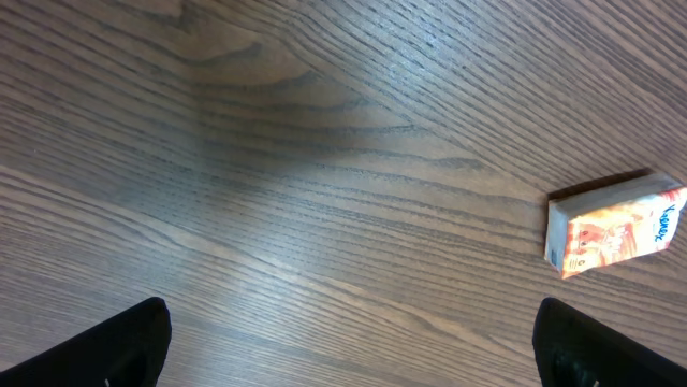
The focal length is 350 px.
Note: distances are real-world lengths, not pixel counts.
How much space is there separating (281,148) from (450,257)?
0.141m

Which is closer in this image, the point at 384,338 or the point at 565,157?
the point at 565,157

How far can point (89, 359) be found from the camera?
6.7 centimetres

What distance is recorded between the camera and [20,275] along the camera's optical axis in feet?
0.732

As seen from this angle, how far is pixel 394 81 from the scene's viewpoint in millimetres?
191

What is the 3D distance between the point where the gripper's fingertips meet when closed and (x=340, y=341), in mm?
200

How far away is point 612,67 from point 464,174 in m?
0.102

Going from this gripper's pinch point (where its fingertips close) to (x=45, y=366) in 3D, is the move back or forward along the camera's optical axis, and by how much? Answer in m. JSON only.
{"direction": "back", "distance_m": 0.034}

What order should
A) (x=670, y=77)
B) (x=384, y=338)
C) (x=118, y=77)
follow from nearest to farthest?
(x=118, y=77), (x=670, y=77), (x=384, y=338)

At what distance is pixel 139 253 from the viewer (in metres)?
0.224

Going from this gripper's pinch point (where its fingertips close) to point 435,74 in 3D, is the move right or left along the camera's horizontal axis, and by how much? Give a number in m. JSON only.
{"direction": "right", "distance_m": 0.050}

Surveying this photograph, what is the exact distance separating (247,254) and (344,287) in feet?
0.239

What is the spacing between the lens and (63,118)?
0.183m

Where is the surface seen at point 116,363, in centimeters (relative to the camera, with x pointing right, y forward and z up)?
(-4.9, 7.4, -3.6)

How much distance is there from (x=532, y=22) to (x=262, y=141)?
16.0cm

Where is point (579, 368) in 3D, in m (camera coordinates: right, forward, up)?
(0.051, 0.076, -0.038)

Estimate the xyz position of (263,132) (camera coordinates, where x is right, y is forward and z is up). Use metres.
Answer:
(-0.046, 0.197, 0.035)

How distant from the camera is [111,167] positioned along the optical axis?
0.647ft

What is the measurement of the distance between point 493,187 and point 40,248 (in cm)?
29.0

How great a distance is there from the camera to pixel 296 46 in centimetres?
17.9

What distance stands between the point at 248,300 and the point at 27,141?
0.159m

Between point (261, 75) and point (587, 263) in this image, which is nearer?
point (261, 75)

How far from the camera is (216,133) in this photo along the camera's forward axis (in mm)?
195

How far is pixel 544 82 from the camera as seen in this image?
0.653ft

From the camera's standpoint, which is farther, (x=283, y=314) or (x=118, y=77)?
(x=283, y=314)

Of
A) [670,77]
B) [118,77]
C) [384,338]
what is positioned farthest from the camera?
[384,338]

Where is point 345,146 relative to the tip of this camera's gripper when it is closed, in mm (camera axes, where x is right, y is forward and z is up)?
(1, 110, 62)
